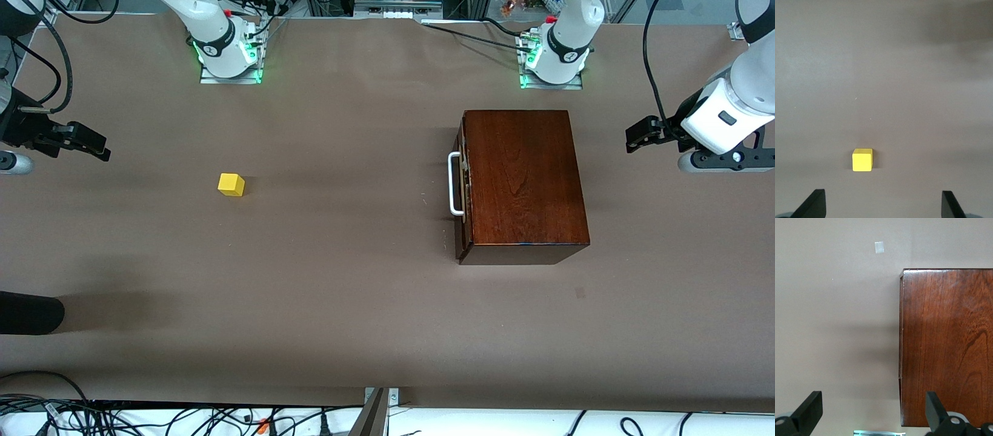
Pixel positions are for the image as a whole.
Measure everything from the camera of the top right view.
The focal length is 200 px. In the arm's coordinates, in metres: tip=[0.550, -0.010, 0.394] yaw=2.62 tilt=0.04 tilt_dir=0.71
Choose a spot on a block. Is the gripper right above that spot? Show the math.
Block: pixel (861, 159)
Spot straight below the gripper: (895, 123)
Gap right in the image: about -0.088 m
Gap up in the image: about -0.091 m
Image right, in the arm's axes = (cos(yaw), sin(yaw)) = (cos(2.62), sin(2.62)) = (-0.867, 0.498)
Image up, in the arm's axes = (-sin(yaw), cos(yaw)) = (-0.498, -0.867)
Move = gap right * image right + gap up * image up = -0.088 * (-0.867, 0.498) + (-0.091) * (-0.498, -0.867) = (0.122, 0.035) m
New position = tip + move = (0.550, -0.010) + (0.122, 0.035) = (0.672, 0.025) m
Distance to move = sqrt(0.122^2 + 0.035^2) = 0.127 m
Lined up (within 0.02 m)? 0.127 >= 0.02, so no
